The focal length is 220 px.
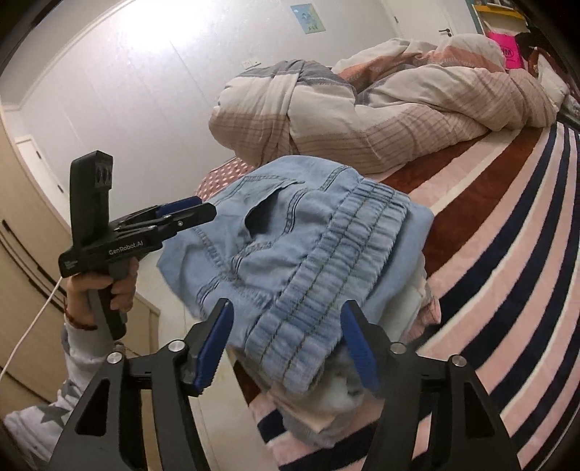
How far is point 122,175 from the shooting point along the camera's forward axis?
5.315 feet

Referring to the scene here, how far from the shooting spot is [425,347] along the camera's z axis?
180 mm

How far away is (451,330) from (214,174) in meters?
1.199

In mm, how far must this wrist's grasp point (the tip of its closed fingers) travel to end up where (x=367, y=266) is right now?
58

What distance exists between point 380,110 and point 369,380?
1.675ft

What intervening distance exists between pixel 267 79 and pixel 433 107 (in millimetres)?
421

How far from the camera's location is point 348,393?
0.120 meters

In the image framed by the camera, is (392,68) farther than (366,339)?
Yes

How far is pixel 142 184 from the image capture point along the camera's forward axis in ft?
5.759

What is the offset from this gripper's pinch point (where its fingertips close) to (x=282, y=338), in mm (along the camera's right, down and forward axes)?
(-3, 19, -2)

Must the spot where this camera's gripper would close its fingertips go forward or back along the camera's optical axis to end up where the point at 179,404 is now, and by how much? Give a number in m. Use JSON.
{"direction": "back", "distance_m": 0.081}

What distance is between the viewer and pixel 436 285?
0.218 metres

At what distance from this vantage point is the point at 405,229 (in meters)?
0.153

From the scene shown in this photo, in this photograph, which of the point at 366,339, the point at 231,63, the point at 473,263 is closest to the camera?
the point at 366,339

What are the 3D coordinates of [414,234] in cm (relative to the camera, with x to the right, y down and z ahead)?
(10.0, -1.0, 15.2)

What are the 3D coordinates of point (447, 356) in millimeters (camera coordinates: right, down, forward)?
(164, 111, 161)

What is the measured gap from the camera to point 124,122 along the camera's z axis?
4.543 feet

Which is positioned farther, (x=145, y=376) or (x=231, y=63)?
(x=231, y=63)

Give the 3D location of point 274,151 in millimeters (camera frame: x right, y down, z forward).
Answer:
(-26, -242, 535)

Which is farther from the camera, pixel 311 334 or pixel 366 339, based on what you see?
pixel 311 334

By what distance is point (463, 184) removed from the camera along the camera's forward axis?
0.959 feet

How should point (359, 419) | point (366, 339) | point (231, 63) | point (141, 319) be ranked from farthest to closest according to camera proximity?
point (231, 63), point (141, 319), point (359, 419), point (366, 339)

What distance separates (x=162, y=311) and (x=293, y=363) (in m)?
1.462

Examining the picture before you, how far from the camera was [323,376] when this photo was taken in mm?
127

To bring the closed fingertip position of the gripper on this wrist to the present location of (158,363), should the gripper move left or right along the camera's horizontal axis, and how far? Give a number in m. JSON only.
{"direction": "left", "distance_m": 0.047}

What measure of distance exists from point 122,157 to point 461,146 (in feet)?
7.594

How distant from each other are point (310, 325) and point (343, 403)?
6.1cm
